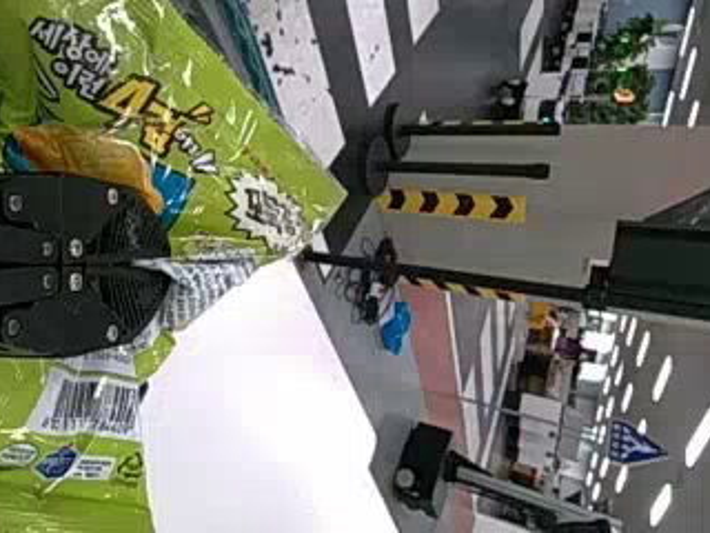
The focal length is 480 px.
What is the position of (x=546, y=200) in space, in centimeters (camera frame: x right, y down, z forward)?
(95.4, -32.8, 246.8)

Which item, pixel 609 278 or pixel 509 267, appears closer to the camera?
pixel 609 278

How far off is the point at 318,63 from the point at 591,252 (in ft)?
5.207

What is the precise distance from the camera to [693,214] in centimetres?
159.1

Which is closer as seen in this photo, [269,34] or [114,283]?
[114,283]

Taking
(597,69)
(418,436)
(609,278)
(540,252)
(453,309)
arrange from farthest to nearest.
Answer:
(597,69)
(453,309)
(418,436)
(540,252)
(609,278)

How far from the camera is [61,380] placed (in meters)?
0.256

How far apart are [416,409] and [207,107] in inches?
165.15

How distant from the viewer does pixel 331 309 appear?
8.278ft

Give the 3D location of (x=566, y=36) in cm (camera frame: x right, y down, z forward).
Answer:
(388.3, -423.6, 905.6)

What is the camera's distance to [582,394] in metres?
10.721

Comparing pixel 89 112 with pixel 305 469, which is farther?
pixel 305 469

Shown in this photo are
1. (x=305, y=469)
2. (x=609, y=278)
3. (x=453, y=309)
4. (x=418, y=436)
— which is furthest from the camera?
(x=453, y=309)

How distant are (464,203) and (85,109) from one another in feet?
8.091

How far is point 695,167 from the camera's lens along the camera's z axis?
7.619 ft

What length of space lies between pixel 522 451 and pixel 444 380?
19.080ft

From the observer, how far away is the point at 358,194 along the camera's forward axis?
102.57 inches

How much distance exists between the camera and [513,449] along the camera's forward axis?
977.0cm

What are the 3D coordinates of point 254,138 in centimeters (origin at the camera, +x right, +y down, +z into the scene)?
(-6.3, -7.9, 29.4)

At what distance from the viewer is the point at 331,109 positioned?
88.71 inches

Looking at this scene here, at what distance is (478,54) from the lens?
178.09 inches

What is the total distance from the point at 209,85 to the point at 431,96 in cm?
348.6

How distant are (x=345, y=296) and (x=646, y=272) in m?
1.458
